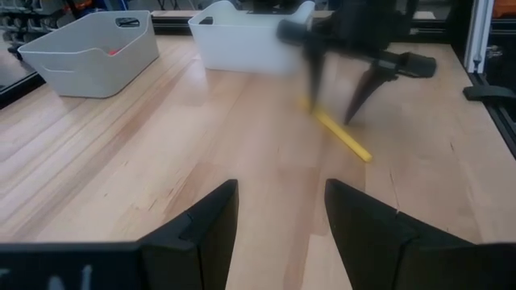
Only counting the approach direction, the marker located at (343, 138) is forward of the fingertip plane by 20.1cm.
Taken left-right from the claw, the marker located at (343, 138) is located 8.8cm right.
